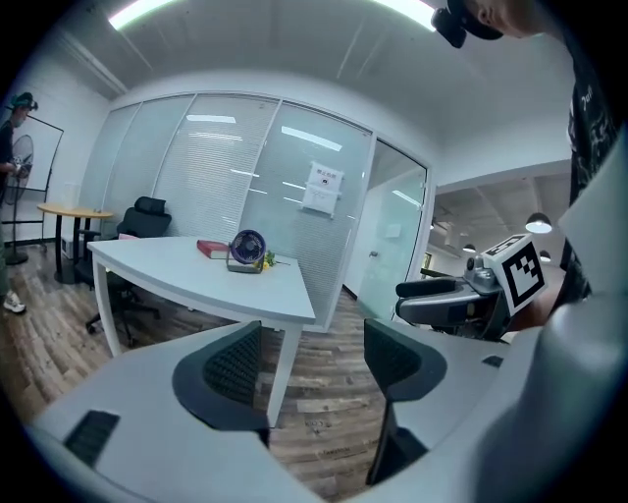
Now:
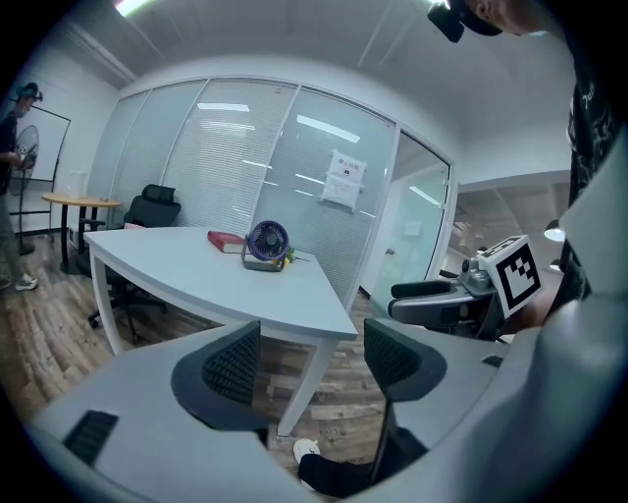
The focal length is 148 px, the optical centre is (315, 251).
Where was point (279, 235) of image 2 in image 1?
[258, 241]
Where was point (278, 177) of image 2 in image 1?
[263, 185]
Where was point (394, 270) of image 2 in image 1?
[382, 271]
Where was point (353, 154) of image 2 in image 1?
[331, 164]
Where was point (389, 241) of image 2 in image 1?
[372, 243]
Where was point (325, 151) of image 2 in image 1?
[307, 161]
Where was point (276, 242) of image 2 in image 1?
[254, 247]
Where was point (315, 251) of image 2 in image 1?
[297, 256]
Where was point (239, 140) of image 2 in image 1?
[226, 151]
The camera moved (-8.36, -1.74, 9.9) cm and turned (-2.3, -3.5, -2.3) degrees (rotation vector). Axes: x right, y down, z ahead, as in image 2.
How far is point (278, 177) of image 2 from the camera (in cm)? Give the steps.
Match in image 1: (263, 185)
Lens distortion: small
With the camera's turn undone = (263, 185) rotated by (2.3, 3.5, 2.3) degrees = (275, 177)
Parallax in x = 275 - 278 = -3 px, too small to triangulate
Depth by eye ≈ 120.6 cm
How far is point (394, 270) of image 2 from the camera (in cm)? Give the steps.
Match in image 1: (382, 271)
Lens distortion: too large to triangulate
Depth by eye ≈ 218.8 cm
